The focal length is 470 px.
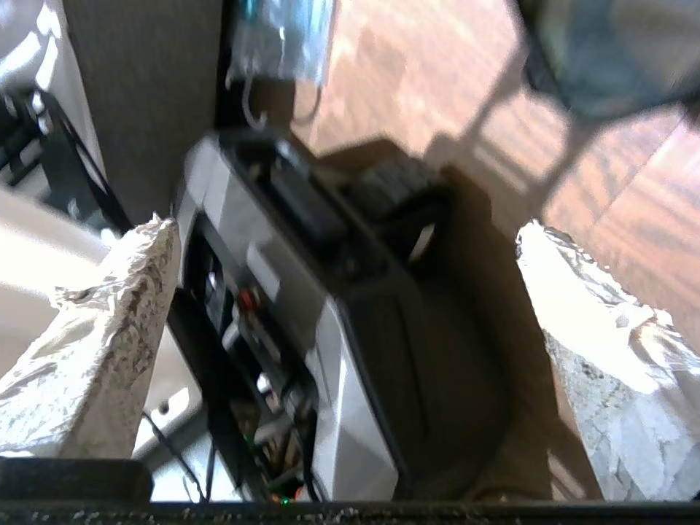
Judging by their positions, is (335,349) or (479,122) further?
(479,122)

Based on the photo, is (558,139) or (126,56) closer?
(558,139)

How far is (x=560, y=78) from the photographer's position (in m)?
0.270

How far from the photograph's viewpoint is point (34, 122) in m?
0.556

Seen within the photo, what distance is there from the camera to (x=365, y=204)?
0.473m

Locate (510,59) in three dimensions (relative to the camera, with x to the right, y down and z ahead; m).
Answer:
(0.154, -0.197, 0.472)

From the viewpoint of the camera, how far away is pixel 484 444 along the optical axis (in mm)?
449

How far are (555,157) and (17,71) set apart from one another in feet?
2.153

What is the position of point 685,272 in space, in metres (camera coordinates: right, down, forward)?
(0.271, 0.008, 0.404)

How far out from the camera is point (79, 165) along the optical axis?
0.511 meters

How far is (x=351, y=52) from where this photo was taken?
63.6 centimetres

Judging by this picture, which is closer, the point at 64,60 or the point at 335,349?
the point at 335,349

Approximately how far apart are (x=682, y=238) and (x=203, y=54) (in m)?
0.642

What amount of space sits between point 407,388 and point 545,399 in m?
0.232

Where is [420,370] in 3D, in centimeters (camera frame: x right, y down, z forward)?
(5.5, 8.7, 38.4)

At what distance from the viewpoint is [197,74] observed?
71.5 centimetres

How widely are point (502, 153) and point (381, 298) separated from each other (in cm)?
23.5

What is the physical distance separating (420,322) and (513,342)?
203 mm

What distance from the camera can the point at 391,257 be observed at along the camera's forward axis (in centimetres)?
40.1

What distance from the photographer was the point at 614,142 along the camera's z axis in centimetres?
41.8

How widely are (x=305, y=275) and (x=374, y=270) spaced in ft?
0.191
